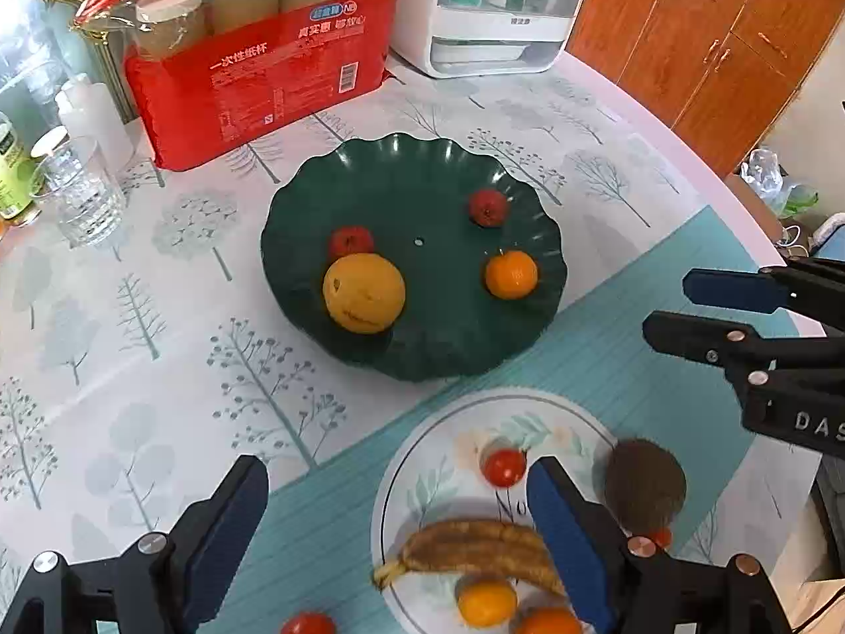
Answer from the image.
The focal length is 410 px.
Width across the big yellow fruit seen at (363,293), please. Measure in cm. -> 5.4 cm
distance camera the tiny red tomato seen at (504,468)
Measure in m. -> 0.245 m
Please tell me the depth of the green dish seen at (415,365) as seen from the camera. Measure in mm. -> 269 mm
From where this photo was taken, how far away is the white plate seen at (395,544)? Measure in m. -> 0.243 m
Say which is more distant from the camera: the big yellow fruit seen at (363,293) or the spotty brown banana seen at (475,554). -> the big yellow fruit
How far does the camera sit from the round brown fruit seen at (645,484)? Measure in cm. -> 21.5 cm
